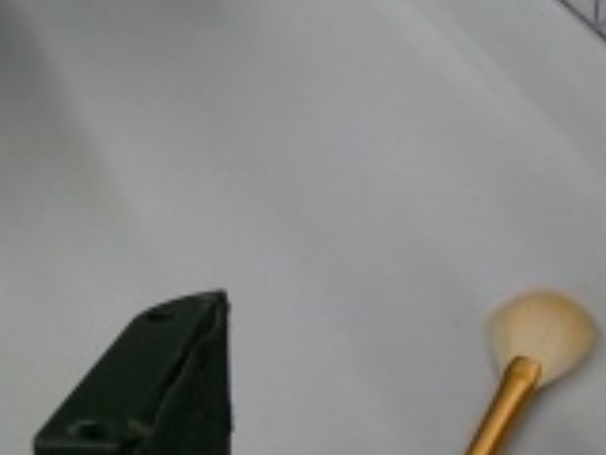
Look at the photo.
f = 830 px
quick check: point [585, 20] or point [441, 290] closer to cam? point [441, 290]
Compare point [35, 127] with point [96, 297]: which one is closer to the camera? point [96, 297]
Give me the depth of point [20, 161]. Give it in cm. Just the number. 28.6
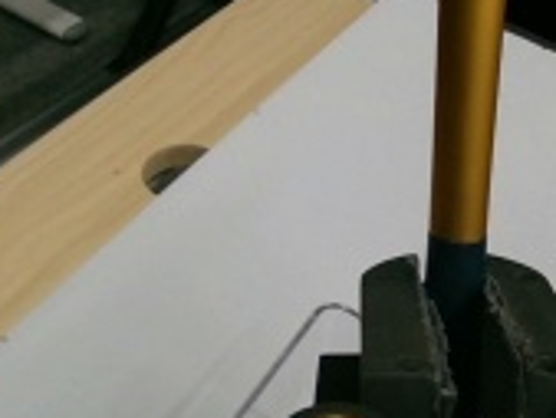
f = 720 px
quick check: point [468, 189] or point [422, 51] closer to cam? point [468, 189]
Compare point [307, 130] with point [14, 126]: which one is closer to the camera? point [307, 130]
Give me the depth of point [442, 317]. Give it in cm. Just the number. 9.5
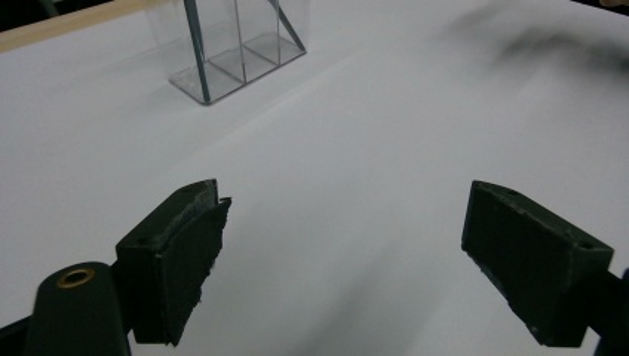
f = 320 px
quick check: point [549, 155] or point [195, 312] closer to cam? point [195, 312]
Compare point [413, 257] with point [199, 107]: which one is closer to the camera? point [413, 257]
Give me the depth of point [542, 244]. Give it in cm. Just the number. 6.9
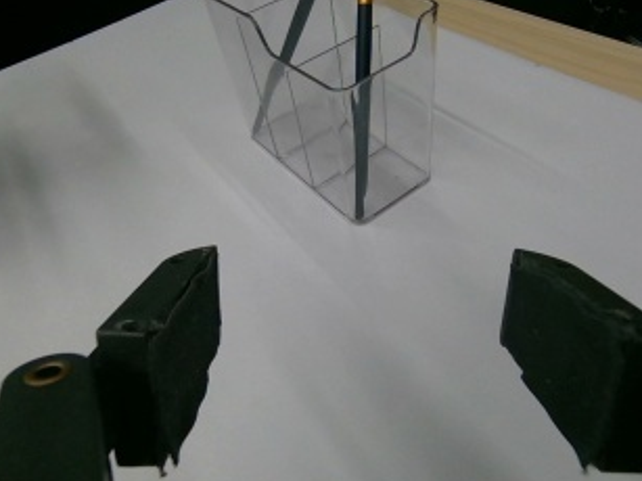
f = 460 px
quick check: point [321, 381] or point [195, 164] closer to cam? point [321, 381]
Compare point [630, 396] with point [72, 88]: which one is closer to the camera? point [630, 396]
Give me the depth of point [226, 277]. Give it in cm. Just the number. 24.8
